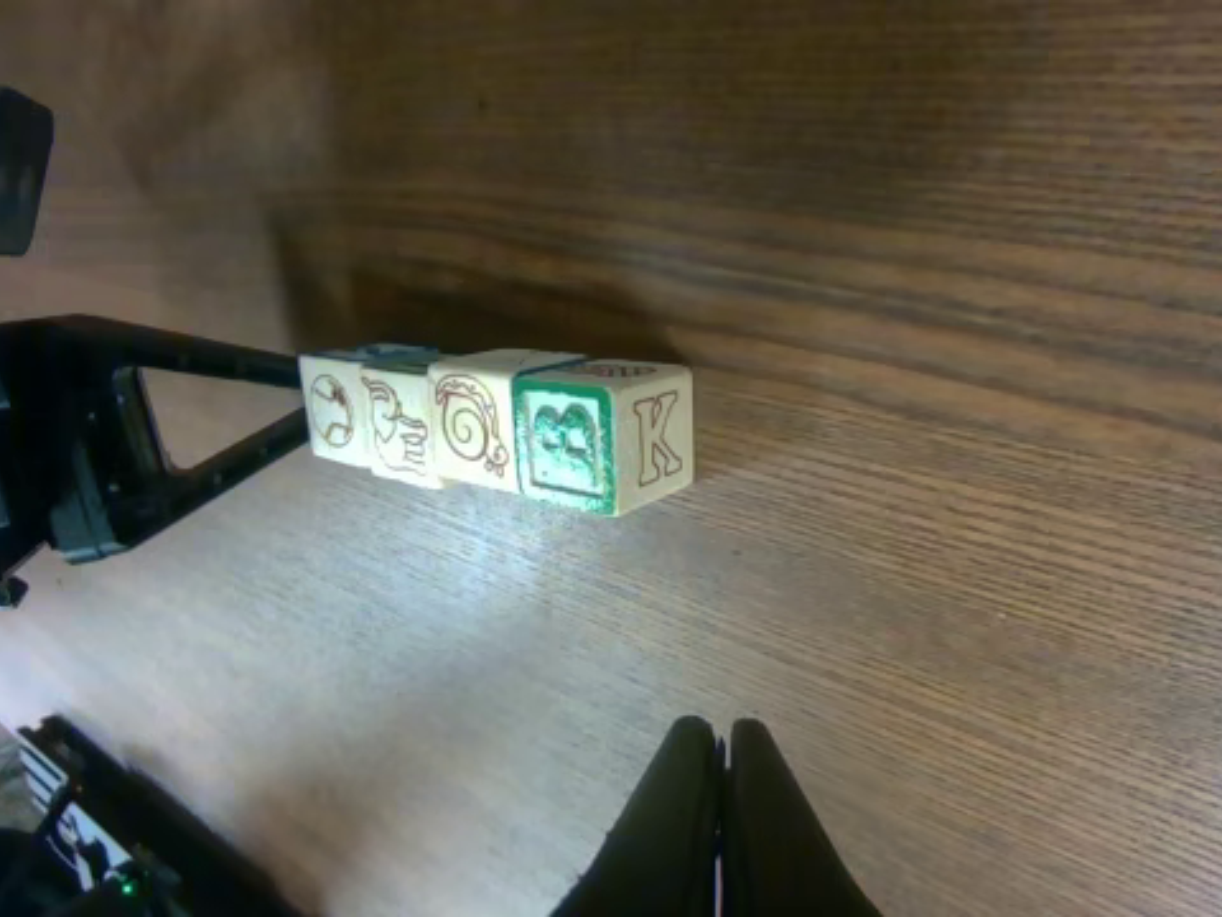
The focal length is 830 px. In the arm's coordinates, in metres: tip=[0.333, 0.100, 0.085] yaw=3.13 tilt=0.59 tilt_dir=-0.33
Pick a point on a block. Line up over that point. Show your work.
Block: at (602, 408)
Spot straight below the gripper: (962, 527)
Gap right in the image: about -0.069 m
Gap up in the image: about 0.023 m
Image right, in the arm's axes = (cos(yaw), sin(yaw)) = (cos(3.13), sin(3.13)) = (-1.000, 0.012)
Image up, in the arm's axes = (-sin(yaw), cos(yaw)) = (-0.012, -1.000)
Move = gap right * image right + gap up * image up = -0.069 * (-1.000, 0.012) + 0.023 * (-0.012, -1.000) = (0.069, -0.024) m
New position = tip + move = (0.333, 0.100) + (0.069, -0.024) = (0.402, 0.076) m
Length of the move = sqrt(0.069^2 + (-0.024)^2) = 0.073 m
Lined up before moving (within 0.02 m)? 0.073 >= 0.02, so no
